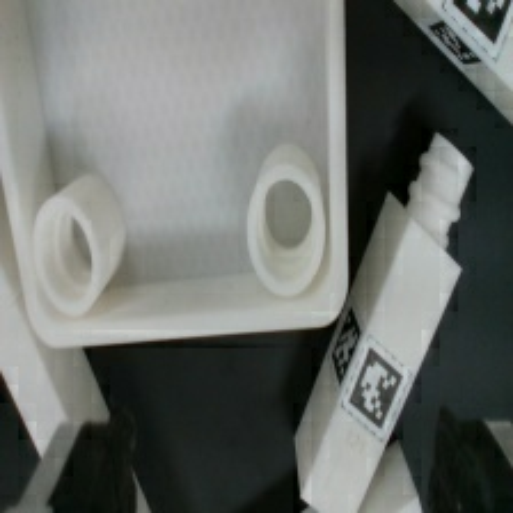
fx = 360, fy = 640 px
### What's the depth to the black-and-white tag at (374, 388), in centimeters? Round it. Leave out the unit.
19

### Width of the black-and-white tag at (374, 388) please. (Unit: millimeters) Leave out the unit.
29

